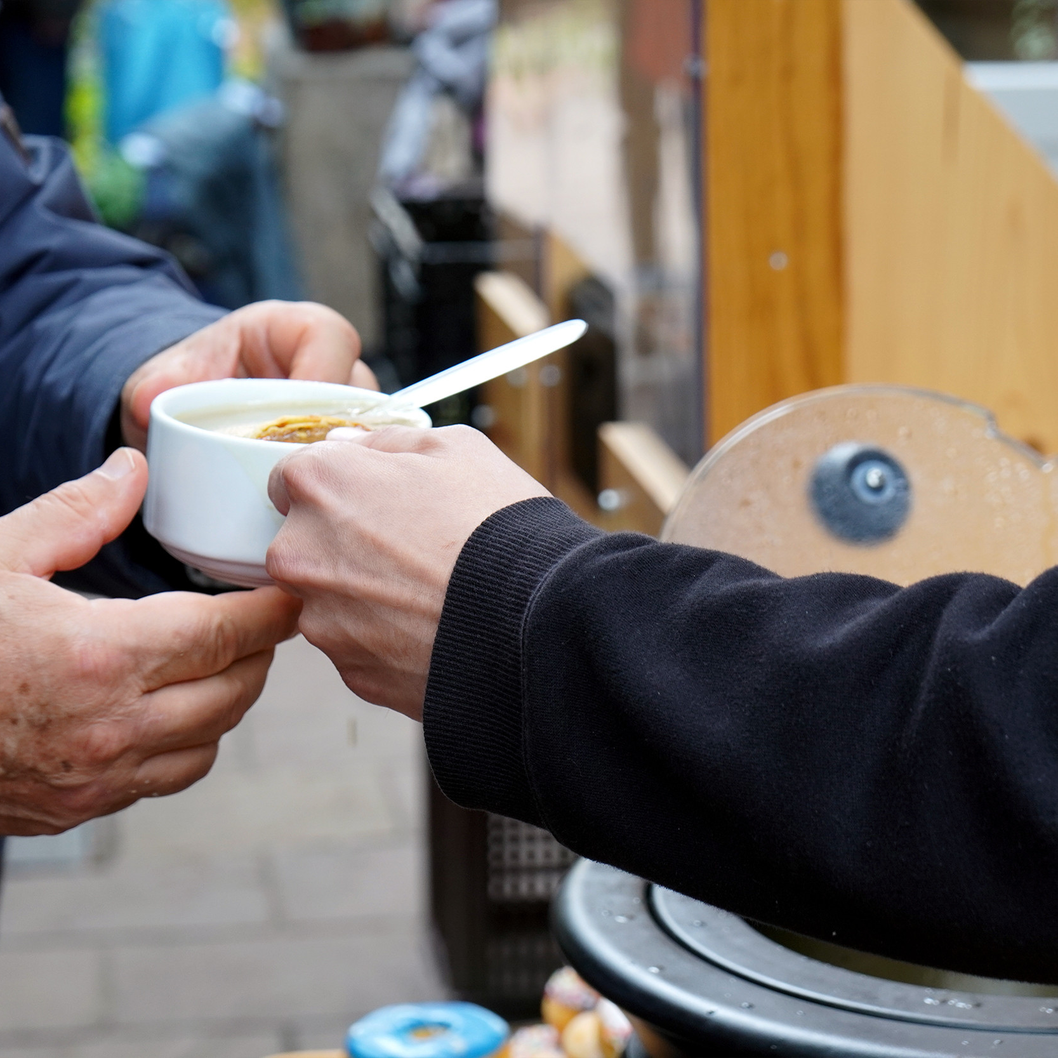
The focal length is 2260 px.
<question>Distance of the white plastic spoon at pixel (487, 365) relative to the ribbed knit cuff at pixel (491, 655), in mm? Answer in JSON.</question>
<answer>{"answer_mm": 145}</answer>
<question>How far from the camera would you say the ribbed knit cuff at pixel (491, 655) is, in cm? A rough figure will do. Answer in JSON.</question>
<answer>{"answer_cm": 79}</answer>
